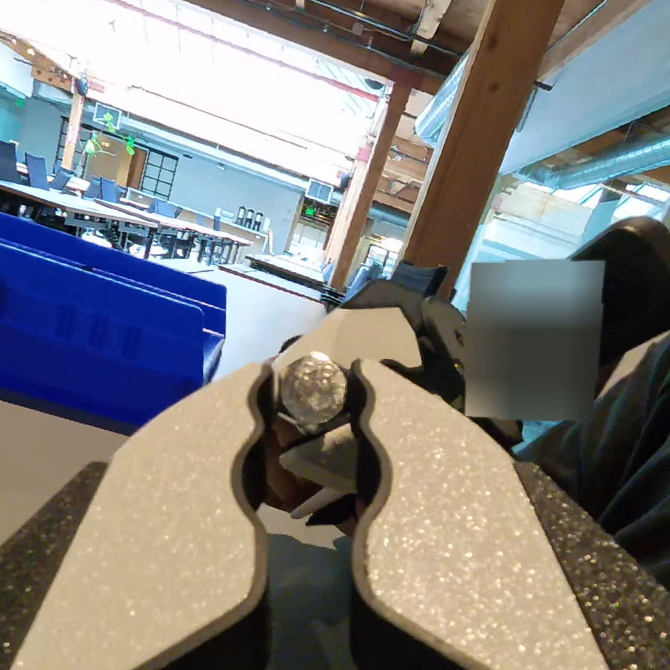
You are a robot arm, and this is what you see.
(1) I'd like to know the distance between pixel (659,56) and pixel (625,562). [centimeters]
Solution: approximately 430.3 centimeters
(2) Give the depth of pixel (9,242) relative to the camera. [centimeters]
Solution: approximately 55.9 centimeters
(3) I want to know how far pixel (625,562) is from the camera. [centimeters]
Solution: approximately 7.6 centimeters
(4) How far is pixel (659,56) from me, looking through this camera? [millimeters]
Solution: approximately 3638 millimeters
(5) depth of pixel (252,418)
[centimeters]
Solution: approximately 10.5 centimeters
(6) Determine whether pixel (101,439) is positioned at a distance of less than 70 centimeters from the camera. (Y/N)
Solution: Y
